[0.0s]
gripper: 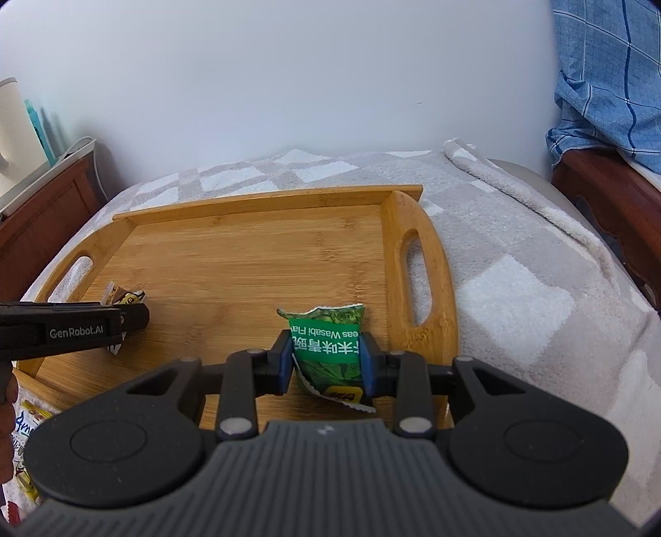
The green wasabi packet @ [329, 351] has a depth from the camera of 13.1 centimeters.
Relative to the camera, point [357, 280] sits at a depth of 22.0 centimeters.
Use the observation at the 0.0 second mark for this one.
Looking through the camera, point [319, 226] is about 27.6 centimeters away.
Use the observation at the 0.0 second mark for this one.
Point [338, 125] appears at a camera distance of 50.1 centimeters.
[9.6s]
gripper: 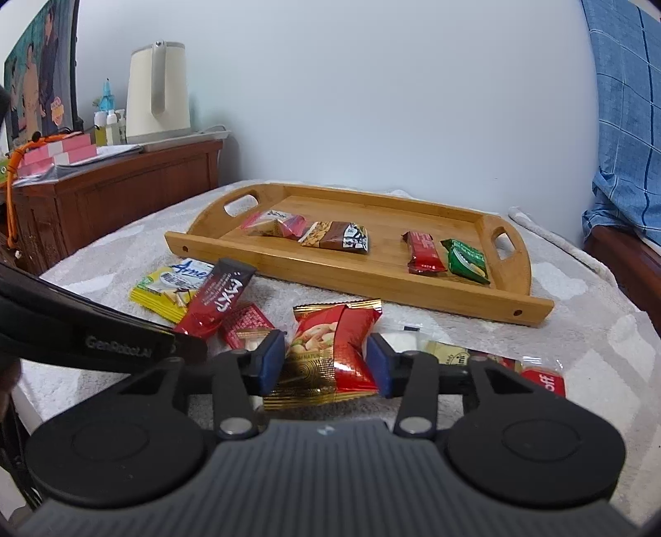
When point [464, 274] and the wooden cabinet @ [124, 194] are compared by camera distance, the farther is the wooden cabinet @ [124, 194].
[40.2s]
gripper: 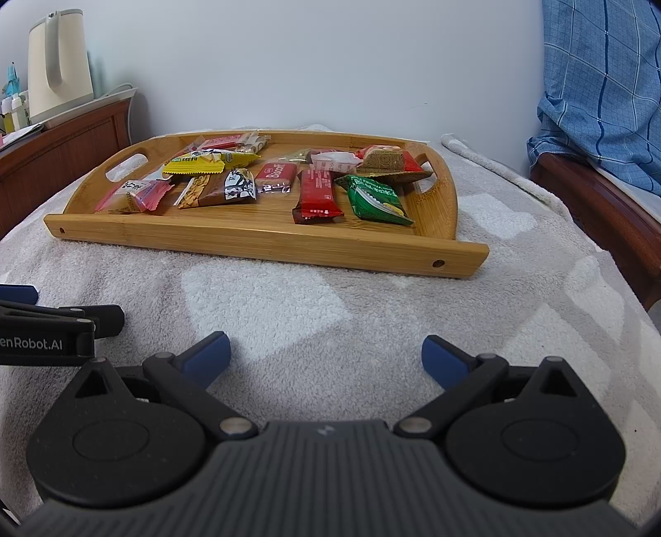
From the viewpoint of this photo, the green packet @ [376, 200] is 21.6 centimeters away.
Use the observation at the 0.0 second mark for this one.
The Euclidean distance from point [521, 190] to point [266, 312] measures 31.5 centimeters.
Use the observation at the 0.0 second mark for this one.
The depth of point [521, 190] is 30.8 centimeters.
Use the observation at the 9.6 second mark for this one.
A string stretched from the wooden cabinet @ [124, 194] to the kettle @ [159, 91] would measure 22.1 centimeters.
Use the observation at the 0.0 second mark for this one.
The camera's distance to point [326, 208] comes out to 29.8 centimeters.
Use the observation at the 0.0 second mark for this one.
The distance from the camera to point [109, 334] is 13.6 centimeters.
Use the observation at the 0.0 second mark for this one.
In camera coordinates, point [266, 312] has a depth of 20.7 centimeters.
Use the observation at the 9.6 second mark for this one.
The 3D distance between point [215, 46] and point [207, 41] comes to 3.9 centimeters.
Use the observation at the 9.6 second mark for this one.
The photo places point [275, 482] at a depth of 4.1 centimeters.
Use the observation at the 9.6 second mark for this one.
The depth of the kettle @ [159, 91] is 48.6 centimeters.
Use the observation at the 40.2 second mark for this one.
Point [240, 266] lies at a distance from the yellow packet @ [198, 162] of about 13.8 centimeters.
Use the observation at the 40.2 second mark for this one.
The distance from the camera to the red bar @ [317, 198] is 22.4 centimeters.
